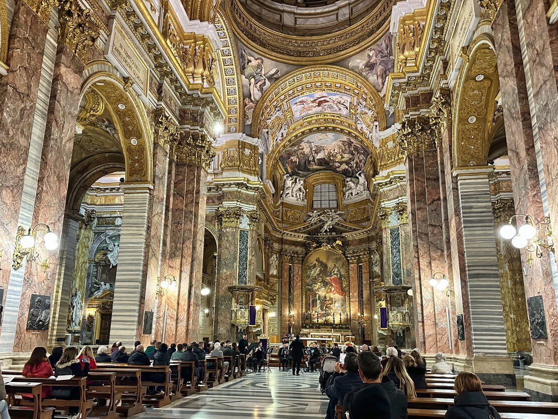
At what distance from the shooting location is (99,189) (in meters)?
26.2

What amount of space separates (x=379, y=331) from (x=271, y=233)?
10060mm

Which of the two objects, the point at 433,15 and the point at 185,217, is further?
the point at 185,217

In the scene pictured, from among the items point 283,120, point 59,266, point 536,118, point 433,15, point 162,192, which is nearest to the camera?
point 536,118

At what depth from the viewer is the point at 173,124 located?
15594mm

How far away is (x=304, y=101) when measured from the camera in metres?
30.6

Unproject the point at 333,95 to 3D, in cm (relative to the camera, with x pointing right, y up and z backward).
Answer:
(348, 729, -3002)

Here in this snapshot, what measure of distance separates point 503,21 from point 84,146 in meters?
14.9

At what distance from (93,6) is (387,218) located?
19.1m

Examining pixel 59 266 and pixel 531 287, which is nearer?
pixel 531 287

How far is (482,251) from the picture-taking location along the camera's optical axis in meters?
11.6

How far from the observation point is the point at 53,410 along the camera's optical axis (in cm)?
625

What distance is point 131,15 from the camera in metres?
12.6

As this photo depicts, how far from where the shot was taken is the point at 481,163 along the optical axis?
12189 millimetres

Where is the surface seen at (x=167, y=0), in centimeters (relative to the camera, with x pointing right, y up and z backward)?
(-359, 672, -1494)

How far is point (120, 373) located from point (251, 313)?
15406mm

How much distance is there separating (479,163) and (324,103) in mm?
19890

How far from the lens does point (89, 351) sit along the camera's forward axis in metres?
8.11

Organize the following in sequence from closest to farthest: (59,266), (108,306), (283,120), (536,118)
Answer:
(536,118) < (59,266) < (108,306) < (283,120)

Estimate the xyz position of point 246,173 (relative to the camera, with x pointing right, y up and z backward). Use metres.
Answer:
(-1.84, 2.02, -26.12)

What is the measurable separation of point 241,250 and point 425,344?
12.7 m

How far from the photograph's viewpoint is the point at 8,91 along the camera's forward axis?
7852 mm

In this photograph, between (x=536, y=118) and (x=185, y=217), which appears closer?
(x=536, y=118)
